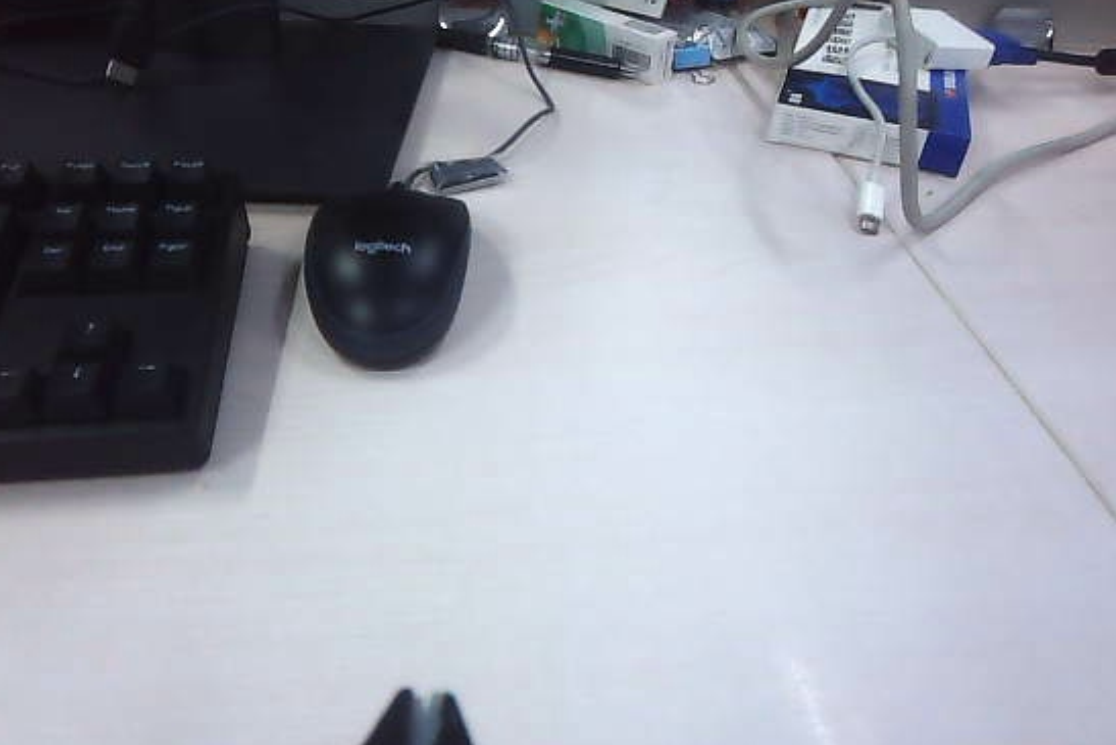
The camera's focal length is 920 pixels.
(1) Is the mouse narrow enough for a parallel gripper with a 30 mm stroke? (yes/no)
Solution: No.
(2) Which direction, right or left, gets the mouse over to the black keyboard at pixel (41, 315)?
Solution: left
